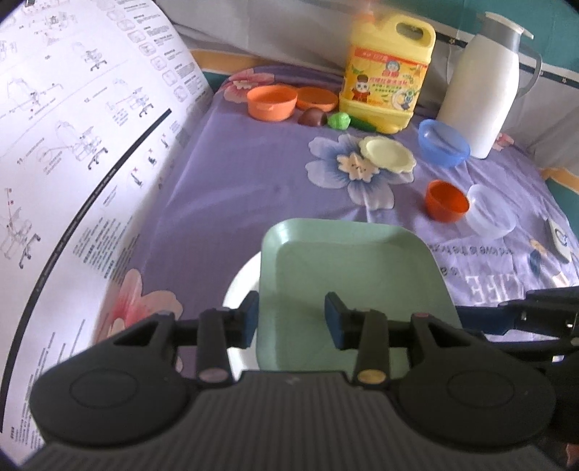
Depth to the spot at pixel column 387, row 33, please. About 13.4 inches.
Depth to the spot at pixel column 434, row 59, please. About 18.5 inches.
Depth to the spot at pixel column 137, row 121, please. About 13.6 inches.
